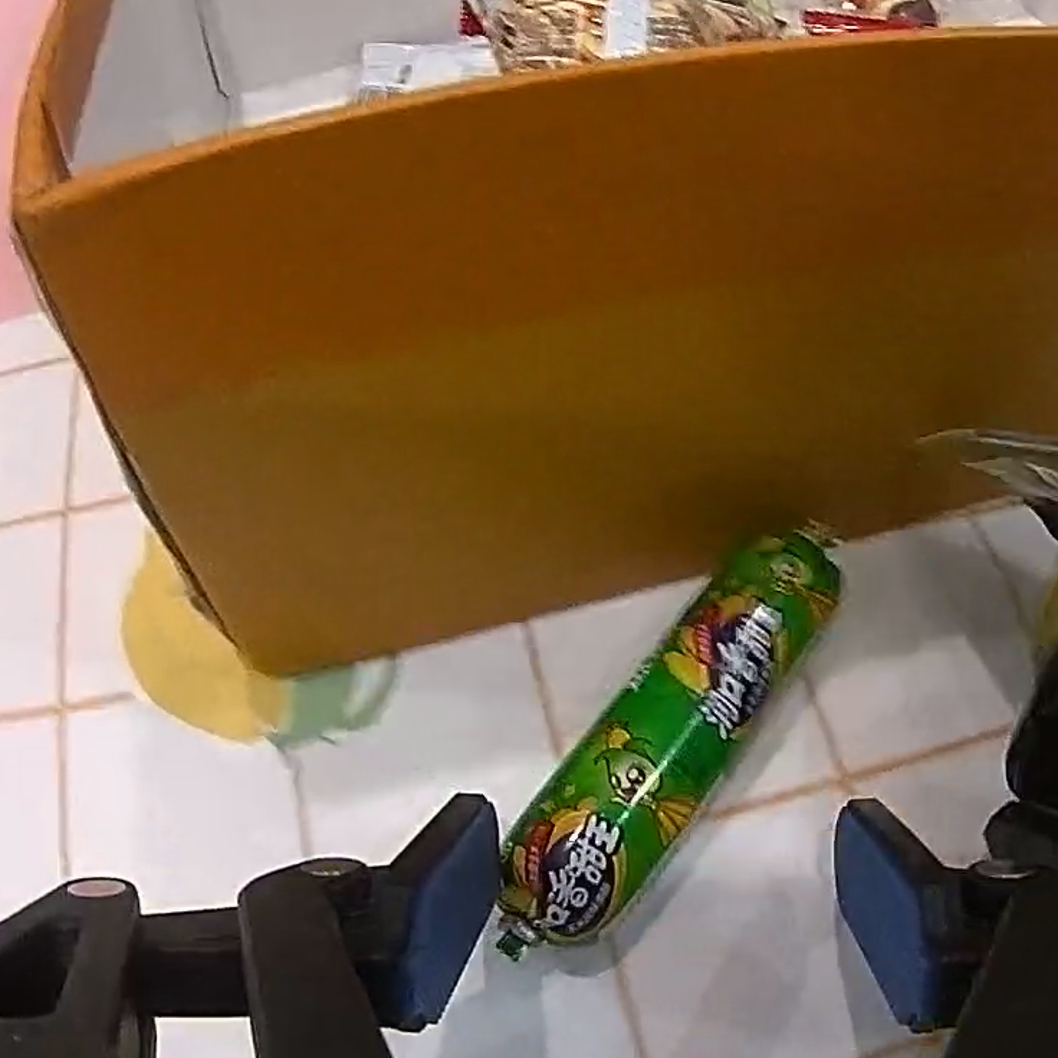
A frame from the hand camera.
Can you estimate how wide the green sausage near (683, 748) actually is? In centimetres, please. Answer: roughly 2.1 centimetres
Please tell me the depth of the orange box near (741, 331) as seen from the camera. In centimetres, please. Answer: roughly 15.2 centimetres
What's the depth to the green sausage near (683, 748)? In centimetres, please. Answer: roughly 16.2 centimetres
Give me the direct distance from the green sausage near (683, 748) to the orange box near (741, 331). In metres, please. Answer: roughly 0.063 metres
